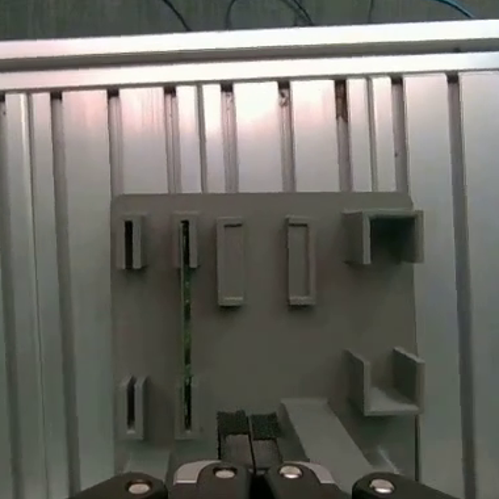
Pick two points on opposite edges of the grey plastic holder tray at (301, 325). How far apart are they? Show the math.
Actual size ≈ 20.4 cm
Edges: (115, 335), (414, 331)
Size in pixels = √((414 - 115)² + (335 - 331)²) = 299 px
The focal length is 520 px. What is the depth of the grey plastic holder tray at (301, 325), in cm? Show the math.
Distance = focal length × actual size / size in pixels = 520 × 20.4 / 299 = 35.5 cm
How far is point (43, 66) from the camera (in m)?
0.364
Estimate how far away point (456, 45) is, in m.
0.363
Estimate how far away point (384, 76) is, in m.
0.362
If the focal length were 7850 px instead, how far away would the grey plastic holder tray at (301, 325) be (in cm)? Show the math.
Distance = focal length × actual size / size in pixels = 7850 × 20.4 / 299 = 535.6 cm
